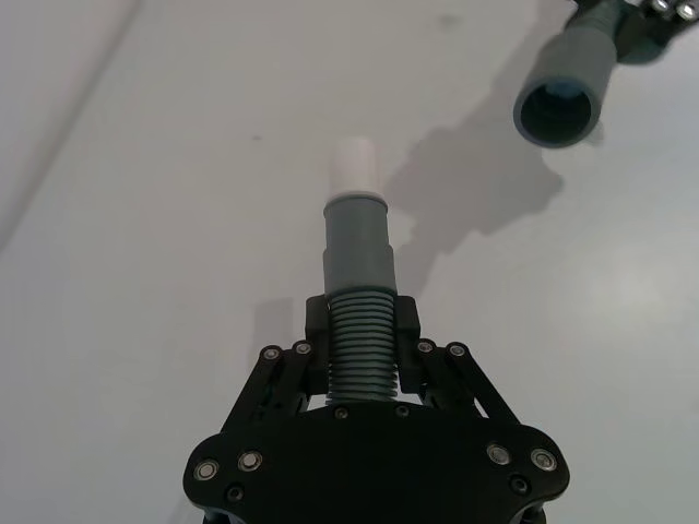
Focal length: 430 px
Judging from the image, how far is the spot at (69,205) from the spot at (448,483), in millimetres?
approx 350 mm
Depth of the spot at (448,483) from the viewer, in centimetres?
8.7 cm or so.
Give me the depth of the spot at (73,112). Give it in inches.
Looks like 14.3 in.
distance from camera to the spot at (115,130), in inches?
13.9 in or so.
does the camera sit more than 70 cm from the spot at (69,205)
no
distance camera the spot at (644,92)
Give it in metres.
About 0.289 m.
